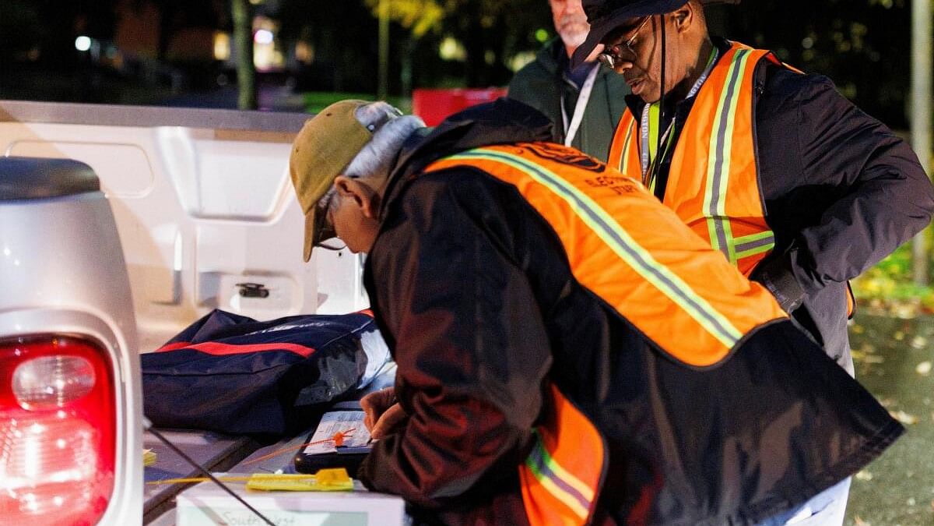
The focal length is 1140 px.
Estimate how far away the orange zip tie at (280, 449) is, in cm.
274.8
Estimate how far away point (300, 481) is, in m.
2.152
